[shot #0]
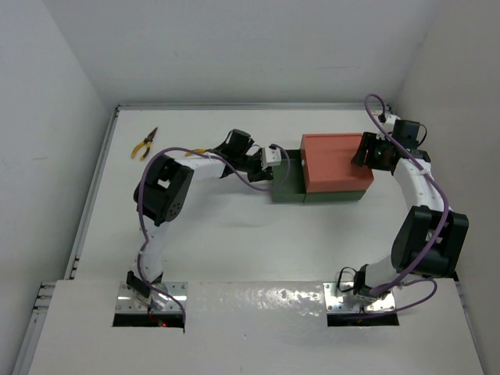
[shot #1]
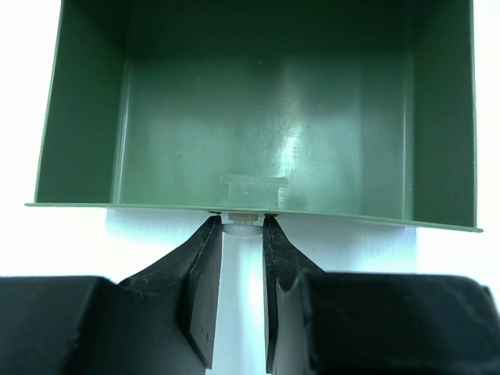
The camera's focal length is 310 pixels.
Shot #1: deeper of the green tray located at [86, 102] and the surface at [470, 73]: The green tray located at [86, 102].
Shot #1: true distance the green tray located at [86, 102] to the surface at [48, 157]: 1.6 inches.
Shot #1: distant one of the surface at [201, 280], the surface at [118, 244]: The surface at [118, 244].
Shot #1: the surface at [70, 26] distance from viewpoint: 6.4 inches.
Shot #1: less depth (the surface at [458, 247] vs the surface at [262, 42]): The surface at [458, 247].
